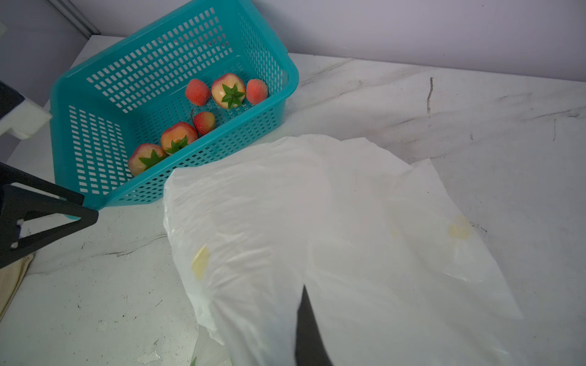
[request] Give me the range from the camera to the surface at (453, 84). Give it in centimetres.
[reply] ~35.2 cm
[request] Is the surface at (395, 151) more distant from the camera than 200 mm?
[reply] Yes
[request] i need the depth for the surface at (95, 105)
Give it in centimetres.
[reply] ~36.8 cm
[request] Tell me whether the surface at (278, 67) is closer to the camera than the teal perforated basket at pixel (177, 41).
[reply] Yes
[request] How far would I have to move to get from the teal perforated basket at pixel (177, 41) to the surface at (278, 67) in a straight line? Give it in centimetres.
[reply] ~21.6 cm
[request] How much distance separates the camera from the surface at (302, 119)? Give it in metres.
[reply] ~0.372 m
